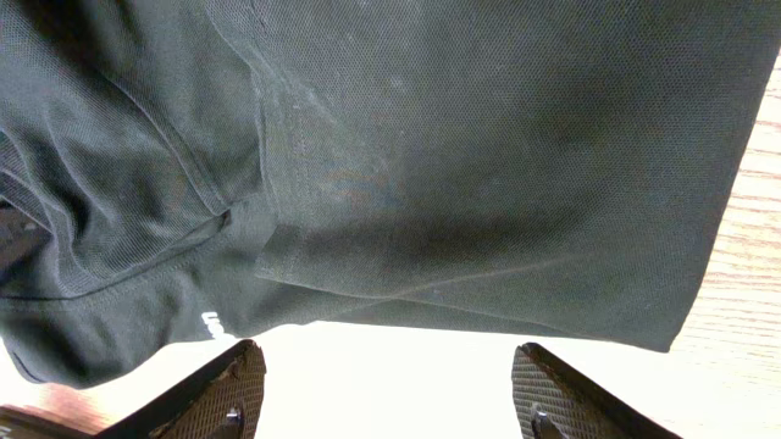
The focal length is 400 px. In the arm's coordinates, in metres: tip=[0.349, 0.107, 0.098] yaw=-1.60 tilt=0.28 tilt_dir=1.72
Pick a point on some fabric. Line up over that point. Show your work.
Fabric: pixel (410, 164)
Spot straight below the gripper: (445, 204)
Gap right in the image ≈ -0.016 m
Gap up in the image ≈ 0.018 m
Image right, in the arm's axes = (cos(yaw), sin(yaw)) = (cos(-1.60), sin(-1.60)) = (-0.029, -1.000)
Image up, in the arm's axes = (-sin(yaw), cos(yaw)) = (1.000, -0.029)
Move = gap right × image right + gap up × image up = -0.016 × (-0.029, -1.000) + 0.018 × (1.000, -0.029) = (0.018, 0.015) m
Target = tip + move = (0.349, 0.107) + (0.018, 0.015) = (0.367, 0.122) m
Length of the move = √(0.018² + 0.015²) = 0.023 m
Lined up before the move (within 0.02 m)? 0.023 ≥ 0.02, so no
